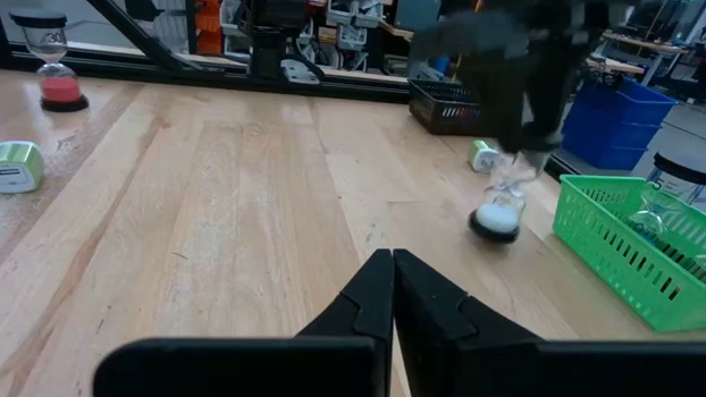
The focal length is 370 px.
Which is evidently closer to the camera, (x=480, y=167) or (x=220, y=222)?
(x=220, y=222)

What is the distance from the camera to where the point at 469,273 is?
0.969ft

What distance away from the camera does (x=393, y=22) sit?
2.01m

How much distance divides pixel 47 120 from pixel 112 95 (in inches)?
3.93

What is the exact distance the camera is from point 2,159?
27.6 cm

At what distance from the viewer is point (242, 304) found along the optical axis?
23.5cm

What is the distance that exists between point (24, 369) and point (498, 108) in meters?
0.32

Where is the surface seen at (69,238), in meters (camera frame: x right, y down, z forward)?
(-0.201, 0.028, 0.258)

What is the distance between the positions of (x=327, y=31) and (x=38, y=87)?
72.76 inches

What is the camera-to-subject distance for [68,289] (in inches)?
8.80

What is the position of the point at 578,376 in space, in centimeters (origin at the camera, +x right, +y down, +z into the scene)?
(2.2, 1.7, 3.5)

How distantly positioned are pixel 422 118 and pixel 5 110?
513 mm

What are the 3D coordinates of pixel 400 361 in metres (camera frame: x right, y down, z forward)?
(0.028, 0.098, 0.219)

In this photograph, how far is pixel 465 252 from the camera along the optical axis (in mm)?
318

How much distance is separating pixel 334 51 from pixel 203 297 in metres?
2.12

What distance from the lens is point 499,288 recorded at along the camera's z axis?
28.6 cm

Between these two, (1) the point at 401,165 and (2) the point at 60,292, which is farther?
(1) the point at 401,165

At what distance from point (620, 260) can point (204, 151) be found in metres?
0.40

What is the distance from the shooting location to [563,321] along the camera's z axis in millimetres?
267

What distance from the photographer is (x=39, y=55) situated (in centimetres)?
39.6

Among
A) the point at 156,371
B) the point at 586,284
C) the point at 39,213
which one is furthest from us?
the point at 586,284

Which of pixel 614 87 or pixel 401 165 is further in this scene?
pixel 614 87

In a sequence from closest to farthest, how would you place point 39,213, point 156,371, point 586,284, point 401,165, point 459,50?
1. point 156,371
2. point 459,50
3. point 39,213
4. point 586,284
5. point 401,165
